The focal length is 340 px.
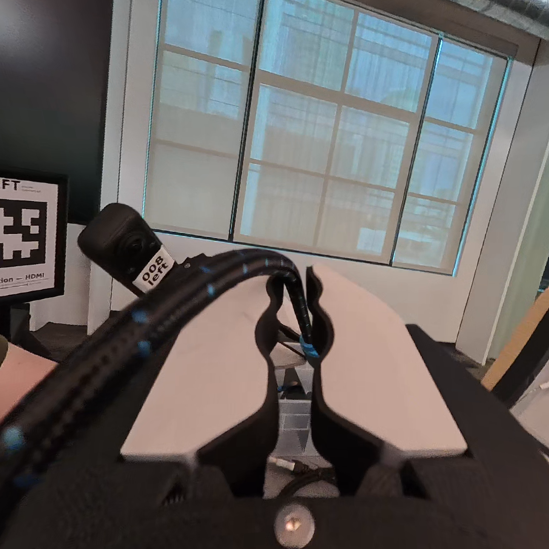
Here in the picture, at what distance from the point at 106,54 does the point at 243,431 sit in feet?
5.20

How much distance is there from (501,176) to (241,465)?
3.94m

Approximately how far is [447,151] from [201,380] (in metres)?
3.71

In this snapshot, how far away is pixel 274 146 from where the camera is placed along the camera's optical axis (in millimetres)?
2951

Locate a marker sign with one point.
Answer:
[8,234]

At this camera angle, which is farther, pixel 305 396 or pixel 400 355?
pixel 305 396

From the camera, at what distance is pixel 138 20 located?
2.59m

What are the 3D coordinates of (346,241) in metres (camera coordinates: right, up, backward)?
(0.697, 0.303, -3.193)

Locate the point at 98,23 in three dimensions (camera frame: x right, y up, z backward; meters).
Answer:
(-0.604, 0.871, -1.281)

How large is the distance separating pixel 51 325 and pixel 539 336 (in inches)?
116.38

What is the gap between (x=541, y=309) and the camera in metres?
0.44

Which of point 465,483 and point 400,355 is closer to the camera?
point 465,483

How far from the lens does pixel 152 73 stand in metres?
2.67

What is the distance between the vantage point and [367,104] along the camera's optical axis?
3.00 metres

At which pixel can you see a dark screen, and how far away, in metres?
(1, 55), 1.264 metres

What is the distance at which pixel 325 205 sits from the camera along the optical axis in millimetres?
3107

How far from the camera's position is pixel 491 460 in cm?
5.8

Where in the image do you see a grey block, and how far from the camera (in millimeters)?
[293, 413], 484 millimeters

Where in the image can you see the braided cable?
(300,307)

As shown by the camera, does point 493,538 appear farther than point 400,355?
No

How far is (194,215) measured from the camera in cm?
295.0
